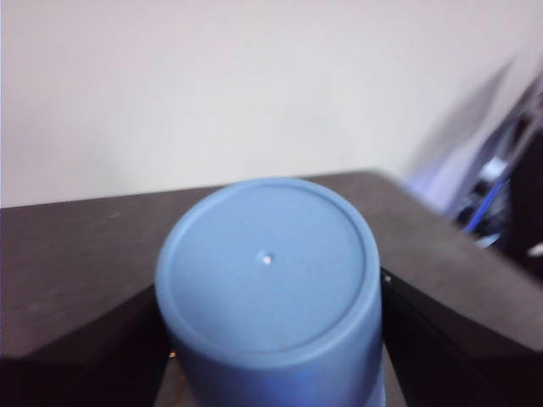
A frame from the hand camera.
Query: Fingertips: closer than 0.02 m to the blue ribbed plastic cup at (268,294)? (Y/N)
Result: N
